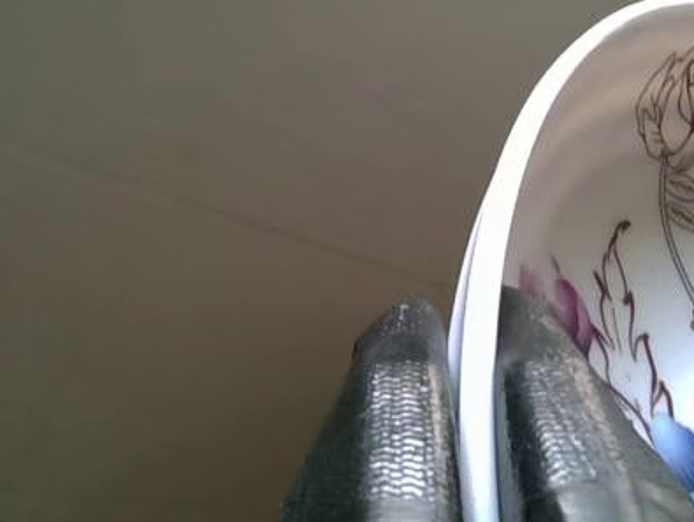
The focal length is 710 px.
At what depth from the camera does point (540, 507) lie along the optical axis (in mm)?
58

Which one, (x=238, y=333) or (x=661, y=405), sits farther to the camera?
(x=238, y=333)

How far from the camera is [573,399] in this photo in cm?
6.7

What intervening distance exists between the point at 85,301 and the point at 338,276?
0.14 metres

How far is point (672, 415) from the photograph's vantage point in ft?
0.44

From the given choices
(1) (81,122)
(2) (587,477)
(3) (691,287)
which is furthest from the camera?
(1) (81,122)

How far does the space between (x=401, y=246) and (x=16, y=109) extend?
0.20 metres

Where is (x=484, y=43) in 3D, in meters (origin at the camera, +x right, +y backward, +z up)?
(0.067, -0.346, 0.106)

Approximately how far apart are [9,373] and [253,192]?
0.17m

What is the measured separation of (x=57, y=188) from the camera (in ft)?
1.12

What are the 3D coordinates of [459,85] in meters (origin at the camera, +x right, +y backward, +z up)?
(0.057, -0.356, 0.088)

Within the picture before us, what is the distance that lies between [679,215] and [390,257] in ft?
0.86

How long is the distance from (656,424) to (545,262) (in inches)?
1.51

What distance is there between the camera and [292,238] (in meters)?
0.39

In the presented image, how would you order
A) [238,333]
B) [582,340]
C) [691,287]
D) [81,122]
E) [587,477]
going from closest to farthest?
1. [587,477]
2. [582,340]
3. [691,287]
4. [81,122]
5. [238,333]

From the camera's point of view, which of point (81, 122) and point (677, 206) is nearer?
point (677, 206)

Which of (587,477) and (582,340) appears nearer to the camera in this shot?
(587,477)

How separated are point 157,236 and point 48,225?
0.05m

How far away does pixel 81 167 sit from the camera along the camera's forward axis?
0.34 metres

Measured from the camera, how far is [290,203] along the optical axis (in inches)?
14.78

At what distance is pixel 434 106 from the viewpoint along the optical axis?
1.184 ft

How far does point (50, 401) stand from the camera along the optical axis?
0.42 meters

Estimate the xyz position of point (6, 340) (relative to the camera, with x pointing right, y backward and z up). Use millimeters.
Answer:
(-178, -385, -42)
